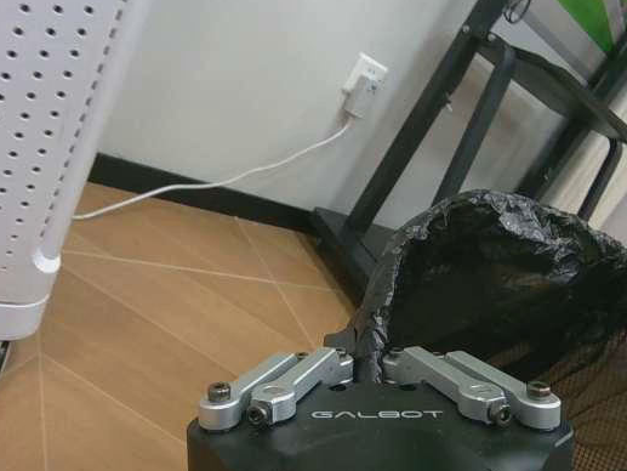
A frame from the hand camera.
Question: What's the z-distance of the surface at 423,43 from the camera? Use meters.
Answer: 1.031

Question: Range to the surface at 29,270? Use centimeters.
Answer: 42.2

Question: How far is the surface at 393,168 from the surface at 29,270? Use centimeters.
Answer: 75.9

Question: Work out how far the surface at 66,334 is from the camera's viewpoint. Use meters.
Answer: 0.565

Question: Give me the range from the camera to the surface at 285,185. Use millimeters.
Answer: 1083

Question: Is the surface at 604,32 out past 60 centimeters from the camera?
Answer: Yes

